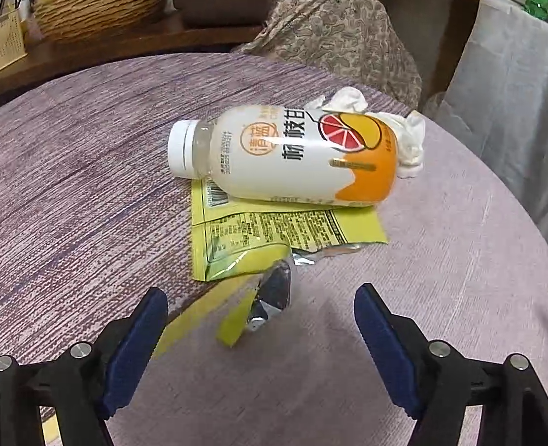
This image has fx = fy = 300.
### How far back from the lens is the wooden counter located at x=113, y=45, in centimeters?
About 49.8 cm.

### How far back from the lens is the round purple-clothed table located at x=15, y=199, in centimeters?
About 18.9 cm.

### How far back from the lens is the small torn foil scrap located at x=274, y=299, in centimeters?
About 14.6 cm.

### How far back from the lens is the yellow-green snack wrapper located at x=260, y=234, in centimeters?
About 17.9 cm.

### How far back from the lens is the surface at x=278, y=431, in centimeters?
About 11.6 cm.

